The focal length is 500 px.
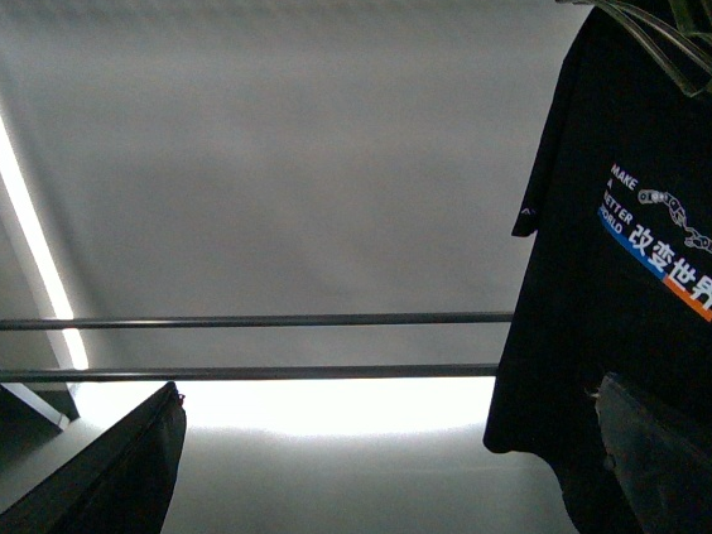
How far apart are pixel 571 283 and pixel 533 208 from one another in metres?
0.124

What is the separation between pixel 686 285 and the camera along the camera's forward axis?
0.541 m

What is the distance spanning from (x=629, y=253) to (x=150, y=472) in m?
0.654

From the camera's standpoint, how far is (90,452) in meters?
0.076

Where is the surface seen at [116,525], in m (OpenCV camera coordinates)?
(-0.036, 0.039, 0.073)

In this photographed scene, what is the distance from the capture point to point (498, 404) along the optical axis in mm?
892

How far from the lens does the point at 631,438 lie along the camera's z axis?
0.294ft

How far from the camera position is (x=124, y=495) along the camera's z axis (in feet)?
0.244

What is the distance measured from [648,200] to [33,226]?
1.525 m

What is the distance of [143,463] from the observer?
0.260 feet

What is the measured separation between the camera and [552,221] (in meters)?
0.711

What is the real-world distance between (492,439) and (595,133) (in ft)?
1.878

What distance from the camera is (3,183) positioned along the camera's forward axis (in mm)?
1299

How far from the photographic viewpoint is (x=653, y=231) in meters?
0.581

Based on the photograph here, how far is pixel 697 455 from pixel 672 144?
572mm

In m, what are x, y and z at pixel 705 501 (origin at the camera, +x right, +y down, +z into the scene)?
(0.051, 0.035, 0.075)

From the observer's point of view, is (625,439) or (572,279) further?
(572,279)

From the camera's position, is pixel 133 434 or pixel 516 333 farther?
pixel 516 333

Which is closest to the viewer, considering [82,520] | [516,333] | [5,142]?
[82,520]

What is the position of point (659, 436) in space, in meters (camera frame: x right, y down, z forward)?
(0.049, 0.028, 0.082)

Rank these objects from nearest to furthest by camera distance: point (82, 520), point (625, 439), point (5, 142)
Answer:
point (82, 520) → point (625, 439) → point (5, 142)

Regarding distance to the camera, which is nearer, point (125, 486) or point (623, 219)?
point (125, 486)

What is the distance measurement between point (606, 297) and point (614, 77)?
275 millimetres
